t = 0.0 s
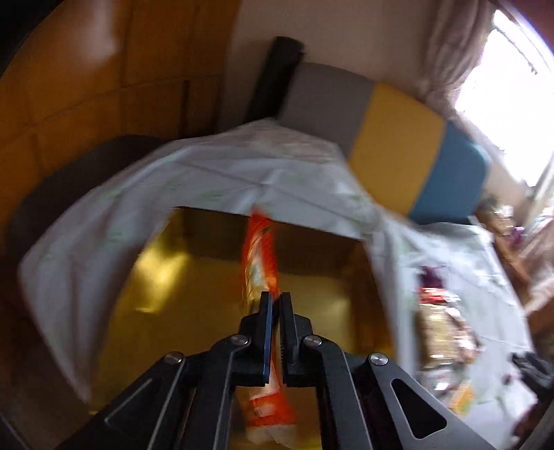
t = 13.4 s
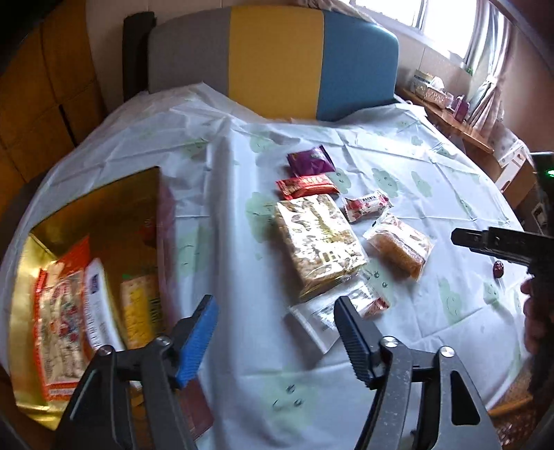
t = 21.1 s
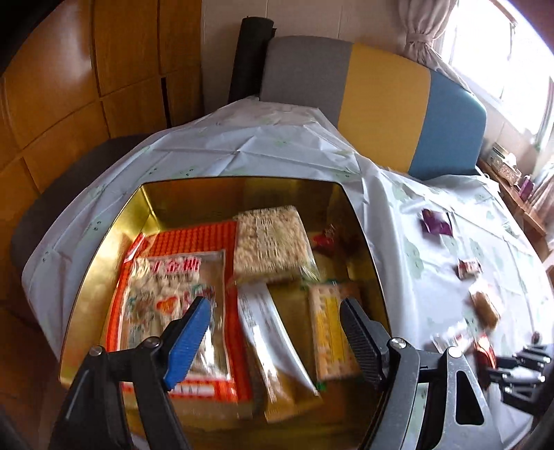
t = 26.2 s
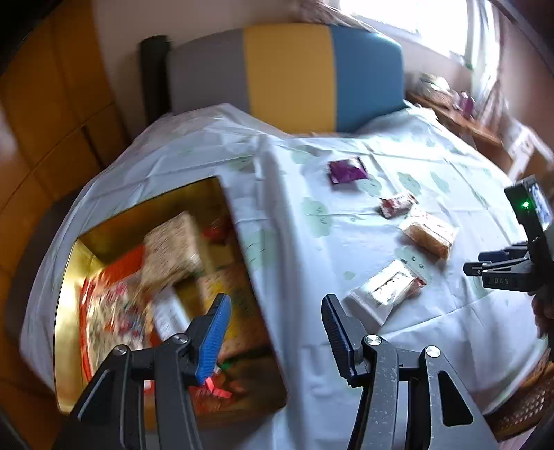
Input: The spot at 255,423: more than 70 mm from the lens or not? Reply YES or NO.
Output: YES
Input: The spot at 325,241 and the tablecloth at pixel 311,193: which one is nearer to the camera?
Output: the spot at 325,241
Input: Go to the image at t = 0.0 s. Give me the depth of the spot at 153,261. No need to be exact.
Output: 223 mm
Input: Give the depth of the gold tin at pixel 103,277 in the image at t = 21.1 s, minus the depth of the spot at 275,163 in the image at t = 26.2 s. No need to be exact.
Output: -145 mm
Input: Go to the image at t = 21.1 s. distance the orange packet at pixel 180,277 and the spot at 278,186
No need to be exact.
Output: 159 mm
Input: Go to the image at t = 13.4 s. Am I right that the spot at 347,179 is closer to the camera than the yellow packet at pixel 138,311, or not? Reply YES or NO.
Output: NO
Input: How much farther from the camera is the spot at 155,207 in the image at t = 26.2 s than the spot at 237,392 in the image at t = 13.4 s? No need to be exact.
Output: 131 mm
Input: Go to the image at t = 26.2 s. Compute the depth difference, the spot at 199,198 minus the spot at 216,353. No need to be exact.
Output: 203 mm
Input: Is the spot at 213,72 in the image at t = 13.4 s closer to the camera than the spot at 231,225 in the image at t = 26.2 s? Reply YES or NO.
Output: NO
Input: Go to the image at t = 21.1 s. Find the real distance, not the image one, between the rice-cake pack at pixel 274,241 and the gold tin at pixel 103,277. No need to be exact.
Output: 197 mm
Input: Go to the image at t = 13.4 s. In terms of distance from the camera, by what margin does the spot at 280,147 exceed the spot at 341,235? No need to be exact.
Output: 114 mm
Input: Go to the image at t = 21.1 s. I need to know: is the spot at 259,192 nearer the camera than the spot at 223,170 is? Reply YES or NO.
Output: YES
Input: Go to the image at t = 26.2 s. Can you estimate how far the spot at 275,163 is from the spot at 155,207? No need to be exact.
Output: 196 mm
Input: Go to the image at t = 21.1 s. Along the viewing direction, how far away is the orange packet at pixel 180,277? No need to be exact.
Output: 203 mm
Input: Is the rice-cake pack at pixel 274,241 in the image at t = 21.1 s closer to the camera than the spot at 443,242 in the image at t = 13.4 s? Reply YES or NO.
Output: YES
